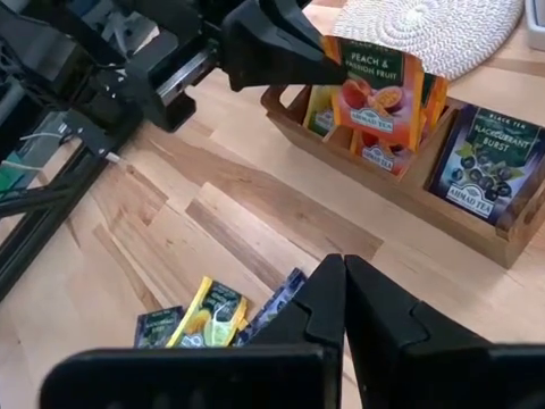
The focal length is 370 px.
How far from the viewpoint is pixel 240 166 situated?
420 millimetres

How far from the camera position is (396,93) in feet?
0.740

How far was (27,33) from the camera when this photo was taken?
46.4cm

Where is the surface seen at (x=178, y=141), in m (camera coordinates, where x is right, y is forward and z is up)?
(-0.124, 0.509, 0.085)

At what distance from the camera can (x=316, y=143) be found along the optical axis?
0.311 metres

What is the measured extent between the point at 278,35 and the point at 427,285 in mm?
198

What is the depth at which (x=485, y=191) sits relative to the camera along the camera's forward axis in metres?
0.231

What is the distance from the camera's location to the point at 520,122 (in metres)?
0.213

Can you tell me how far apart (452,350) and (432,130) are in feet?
0.791

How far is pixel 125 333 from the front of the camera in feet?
1.335

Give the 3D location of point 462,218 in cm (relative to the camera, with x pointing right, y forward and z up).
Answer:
(11.6, 21.2, -0.9)

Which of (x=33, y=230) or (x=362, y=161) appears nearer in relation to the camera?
(x=362, y=161)

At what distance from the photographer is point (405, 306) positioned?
6.9 cm

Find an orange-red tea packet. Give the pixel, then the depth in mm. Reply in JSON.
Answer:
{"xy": [380, 83], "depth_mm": 228}

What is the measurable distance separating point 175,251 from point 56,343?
0.195m

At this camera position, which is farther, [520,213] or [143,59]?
[143,59]

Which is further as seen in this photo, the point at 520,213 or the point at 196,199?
the point at 196,199

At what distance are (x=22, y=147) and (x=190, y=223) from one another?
0.618 meters
